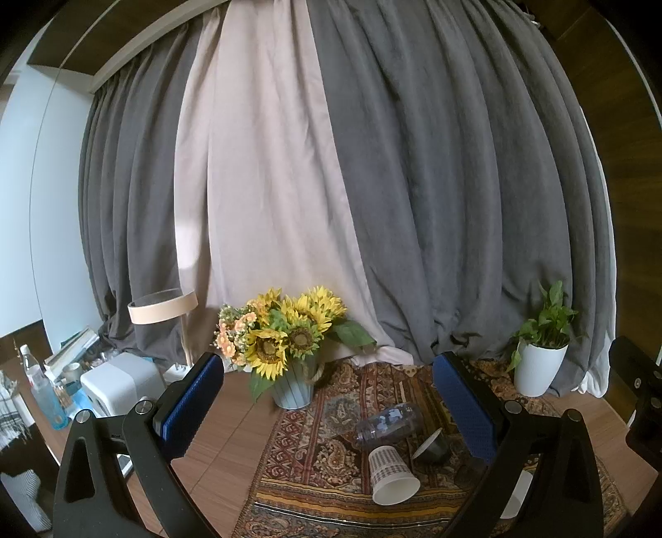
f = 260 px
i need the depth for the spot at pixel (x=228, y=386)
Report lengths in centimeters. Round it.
That's 54 centimeters.
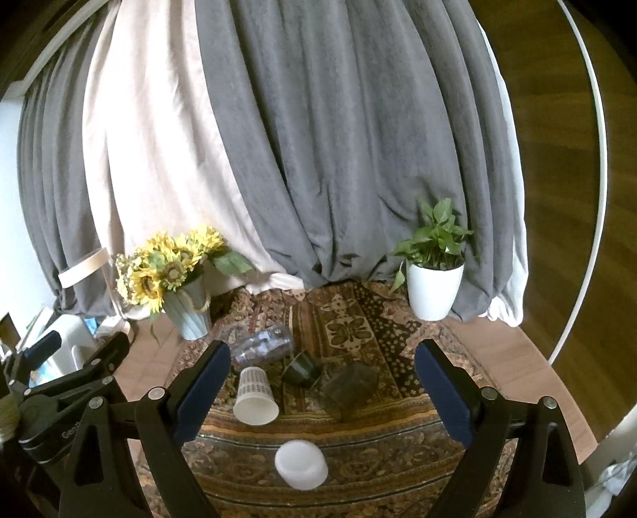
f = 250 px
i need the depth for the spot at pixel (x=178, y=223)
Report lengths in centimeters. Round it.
That's 56 centimeters.
